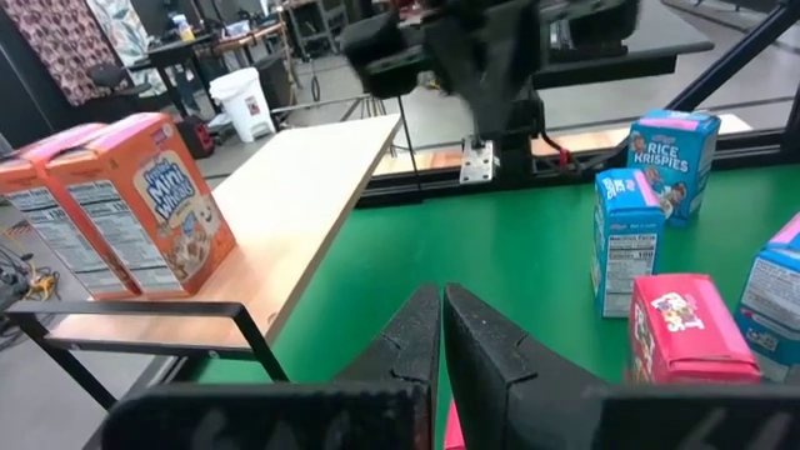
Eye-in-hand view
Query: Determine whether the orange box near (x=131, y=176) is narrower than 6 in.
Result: yes
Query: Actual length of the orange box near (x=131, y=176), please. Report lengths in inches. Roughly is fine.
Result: Roughly 5 in.
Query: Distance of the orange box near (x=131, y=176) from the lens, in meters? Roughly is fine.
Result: Roughly 0.26 m.
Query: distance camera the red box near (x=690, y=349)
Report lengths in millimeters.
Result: Around 211 mm.
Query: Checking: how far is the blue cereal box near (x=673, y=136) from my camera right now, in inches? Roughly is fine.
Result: The blue cereal box near (x=673, y=136) sits about 17 in away.
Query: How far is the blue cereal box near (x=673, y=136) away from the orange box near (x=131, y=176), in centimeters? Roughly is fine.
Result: 49 cm
